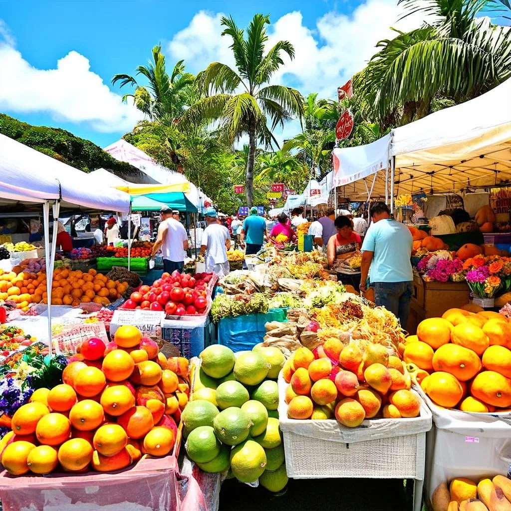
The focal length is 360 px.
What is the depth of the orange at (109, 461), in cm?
198.0
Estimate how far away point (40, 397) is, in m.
2.254
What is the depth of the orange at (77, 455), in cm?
193.2
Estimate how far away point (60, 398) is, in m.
2.082
